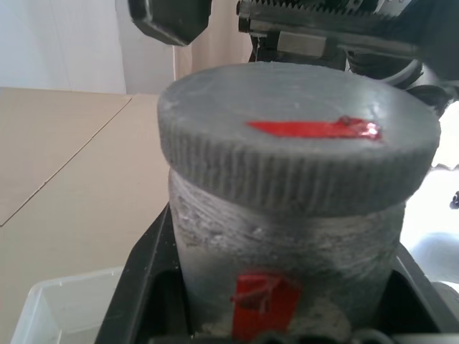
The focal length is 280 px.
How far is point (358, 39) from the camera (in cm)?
8.3
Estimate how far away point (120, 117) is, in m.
0.56
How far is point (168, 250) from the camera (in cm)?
6.5
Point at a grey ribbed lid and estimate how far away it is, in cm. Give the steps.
Pixel: (323, 177)
Endpoints: (159, 123), (434, 153)
Size in pixels = sqrt((434 - 159)**2 + (153 - 123)**2) = 277 px
True size ~ 5.4 cm
Depth = focal length * true size / size in pixels = 280 * 5.4 / 277 = 5.5 cm
